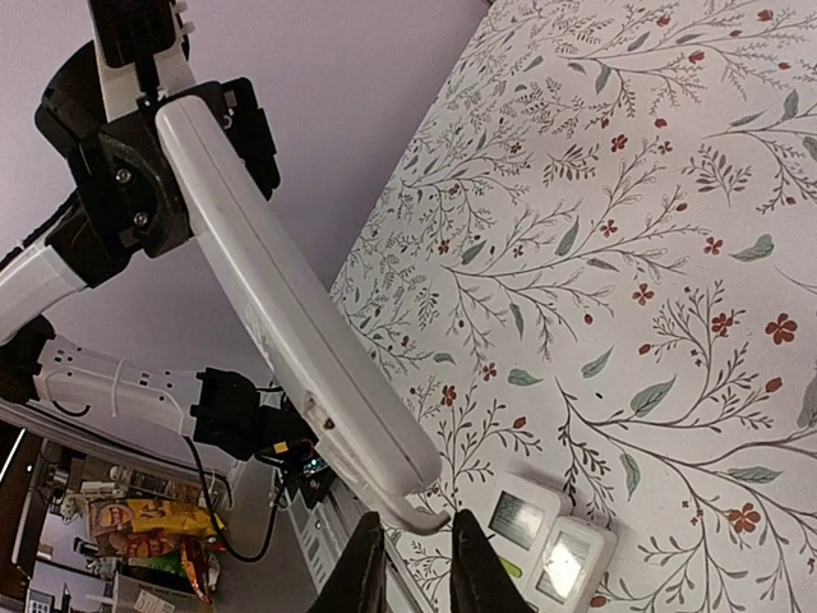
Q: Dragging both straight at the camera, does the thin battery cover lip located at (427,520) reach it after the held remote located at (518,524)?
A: no
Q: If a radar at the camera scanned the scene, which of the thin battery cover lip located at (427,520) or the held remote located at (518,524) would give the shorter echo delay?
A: the thin battery cover lip
